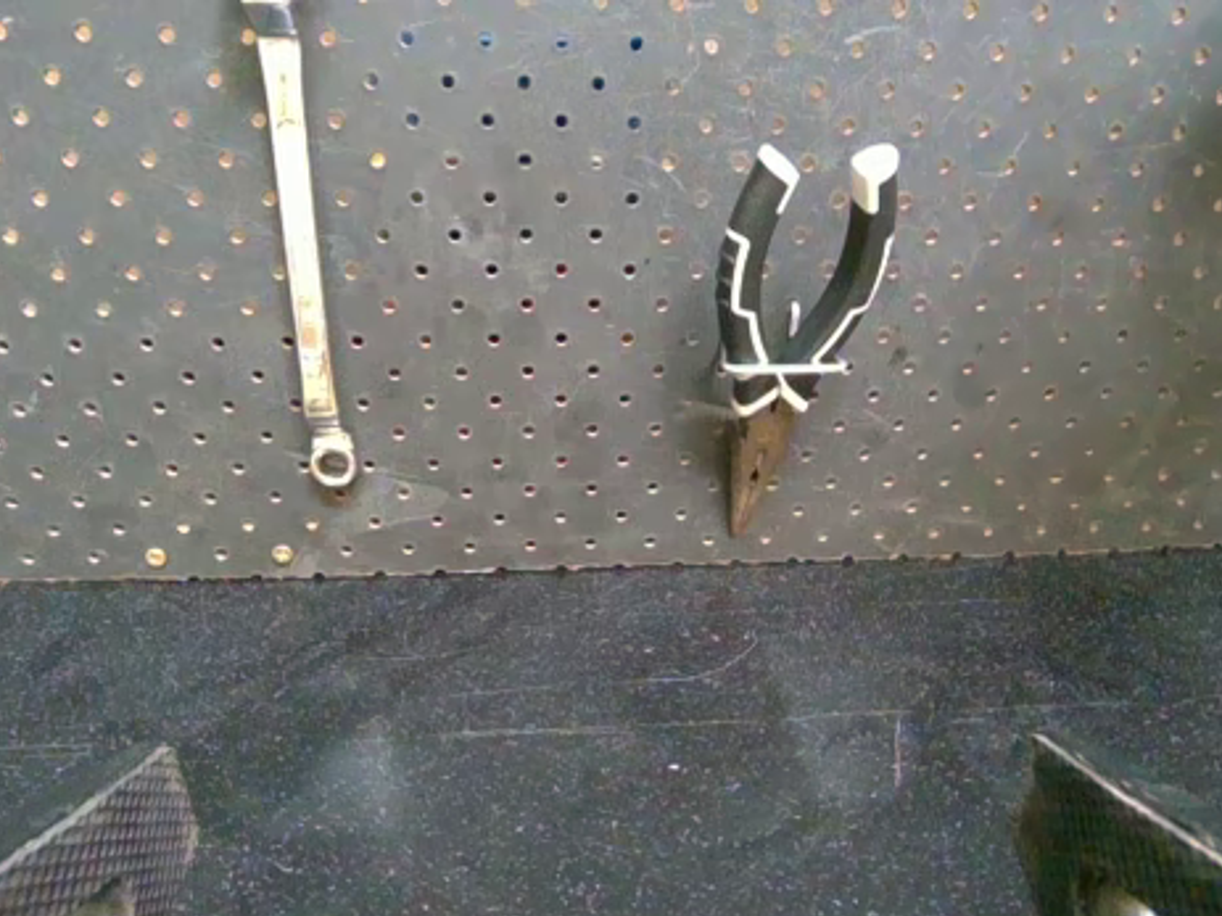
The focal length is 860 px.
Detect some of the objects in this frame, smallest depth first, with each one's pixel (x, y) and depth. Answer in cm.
1. silver metal wrench: [278, 46]; 27.9 cm
2. black and white pliers: [774, 384]; 31.2 cm

